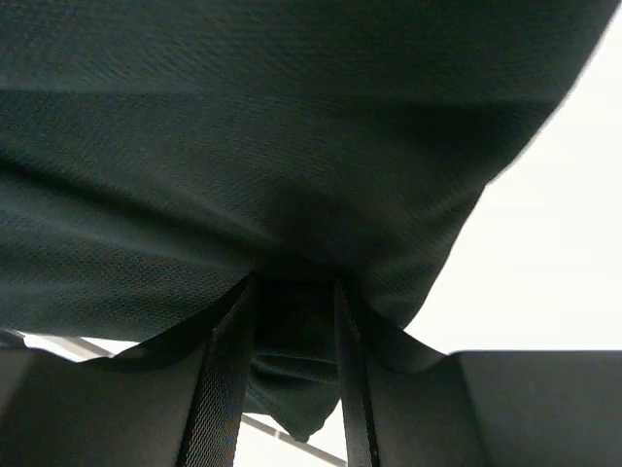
Prompt: In the actual world, point column 330, row 190 is how far from point column 500, row 156?
(A) 0.05m
(B) 0.02m
Response: A

Prompt: is point column 389, row 343 nearer to camera compared to point column 571, row 329
(A) Yes
(B) No
Response: A

Prompt: Can you estimate how far point column 571, row 329 is from point column 575, row 396?
(A) 0.07m
(B) 0.12m
(C) 0.40m
(D) 0.22m
Response: B

Prompt: What distance is point column 575, row 396 from the camera at?
(A) 0.06m
(B) 0.01m
(C) 0.03m
(D) 0.02m
Response: C

Prompt: what is the distance from camera to point column 44, row 188 minus the distance to point column 355, row 99
(A) 0.26m
(B) 0.03m
(C) 0.12m
(D) 0.06m
Response: B

Prompt: Point column 330, row 190 is less than 0.05m from camera, true?
(A) No
(B) Yes
Response: A

Prompt: Where along the depth axis is point column 500, row 156, counting from the camera?
(A) 0.10m
(B) 0.21m
(C) 0.43m
Response: A

